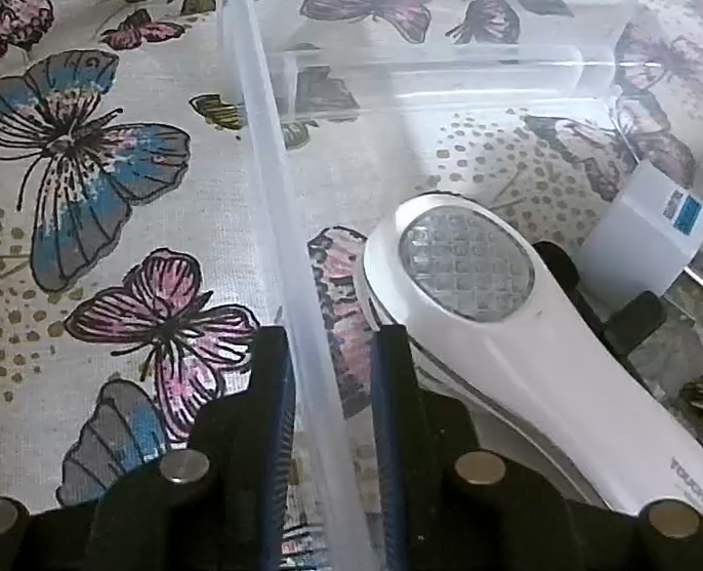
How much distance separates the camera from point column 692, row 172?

202 millimeters

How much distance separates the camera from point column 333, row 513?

83 millimeters

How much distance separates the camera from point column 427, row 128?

218 millimeters

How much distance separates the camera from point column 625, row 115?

233 millimeters

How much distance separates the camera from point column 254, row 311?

173 millimeters

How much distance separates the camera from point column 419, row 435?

90 millimeters

